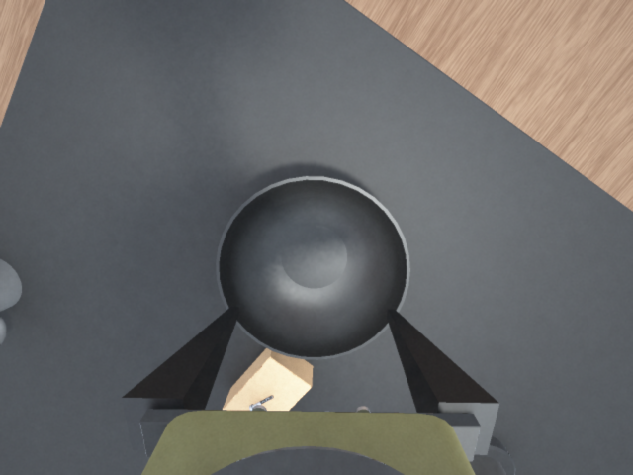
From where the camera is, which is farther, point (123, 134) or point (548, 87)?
point (548, 87)

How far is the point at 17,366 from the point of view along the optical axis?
1.288 feet

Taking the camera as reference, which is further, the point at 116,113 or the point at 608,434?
the point at 608,434

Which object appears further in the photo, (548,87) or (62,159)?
(548,87)

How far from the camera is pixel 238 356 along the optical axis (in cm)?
38.2

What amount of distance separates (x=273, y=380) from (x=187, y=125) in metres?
0.29

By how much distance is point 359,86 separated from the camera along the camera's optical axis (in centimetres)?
30.6

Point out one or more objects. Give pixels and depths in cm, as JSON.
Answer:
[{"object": "bolt", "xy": [261, 402], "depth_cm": 34.8}, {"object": "bowl", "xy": [313, 267], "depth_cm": 34.8}, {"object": "box", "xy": [271, 381], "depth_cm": 34.6}]

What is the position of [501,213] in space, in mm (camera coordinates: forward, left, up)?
(333, -199, 26)

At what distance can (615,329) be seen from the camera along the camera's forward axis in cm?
36.3

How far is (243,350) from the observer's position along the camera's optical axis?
0.38 metres

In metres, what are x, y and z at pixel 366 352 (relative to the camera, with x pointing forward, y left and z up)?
(0.377, -0.061, -0.140)

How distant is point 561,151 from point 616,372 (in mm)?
961

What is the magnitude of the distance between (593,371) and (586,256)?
0.496 feet

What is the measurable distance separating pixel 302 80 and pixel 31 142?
29.2 cm

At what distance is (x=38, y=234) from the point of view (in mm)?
349

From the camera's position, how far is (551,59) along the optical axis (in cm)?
100.2

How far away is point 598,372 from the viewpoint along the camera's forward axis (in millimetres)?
377
